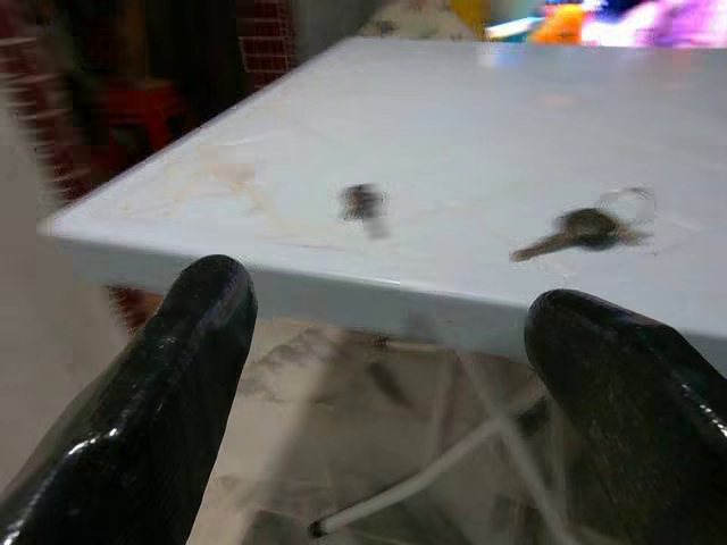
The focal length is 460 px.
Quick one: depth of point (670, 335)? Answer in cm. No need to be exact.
about 7 cm
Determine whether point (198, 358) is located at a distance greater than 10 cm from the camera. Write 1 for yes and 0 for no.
0
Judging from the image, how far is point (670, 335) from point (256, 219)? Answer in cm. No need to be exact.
about 30 cm
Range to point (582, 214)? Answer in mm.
about 304 mm
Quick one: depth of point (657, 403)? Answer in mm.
about 65 mm
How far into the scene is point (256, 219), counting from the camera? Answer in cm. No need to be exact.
about 34 cm
